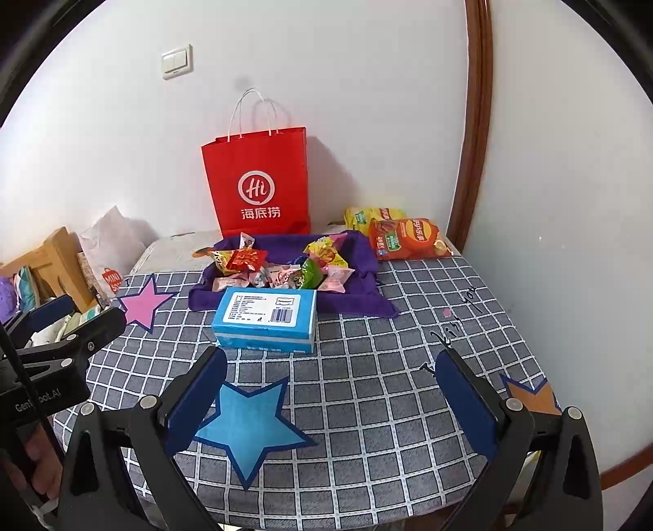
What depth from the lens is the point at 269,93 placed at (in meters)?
0.479

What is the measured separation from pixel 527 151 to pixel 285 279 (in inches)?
24.61

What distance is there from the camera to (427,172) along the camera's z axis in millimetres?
660

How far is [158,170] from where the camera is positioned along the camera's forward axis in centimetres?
54.8

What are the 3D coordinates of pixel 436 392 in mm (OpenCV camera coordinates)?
(150, 163, 310)

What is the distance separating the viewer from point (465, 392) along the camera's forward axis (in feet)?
0.259

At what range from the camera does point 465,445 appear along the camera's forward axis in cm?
24.4

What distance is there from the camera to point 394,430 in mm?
275

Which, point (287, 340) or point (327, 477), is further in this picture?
point (287, 340)

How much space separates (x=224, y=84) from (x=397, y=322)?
671mm

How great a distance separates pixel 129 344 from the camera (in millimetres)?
358

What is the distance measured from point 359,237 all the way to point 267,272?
22.6 centimetres

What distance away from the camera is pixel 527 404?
0.879 ft

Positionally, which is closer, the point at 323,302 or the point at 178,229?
the point at 323,302

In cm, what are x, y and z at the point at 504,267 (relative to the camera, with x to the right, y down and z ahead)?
(47.1, -2.9, 57.1)

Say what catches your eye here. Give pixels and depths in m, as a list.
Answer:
- blue box [265, 319]: 0.356 m
- tabletop [388, 368]: 0.355 m

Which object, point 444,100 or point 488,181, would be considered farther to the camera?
point 488,181

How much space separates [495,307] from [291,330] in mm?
407
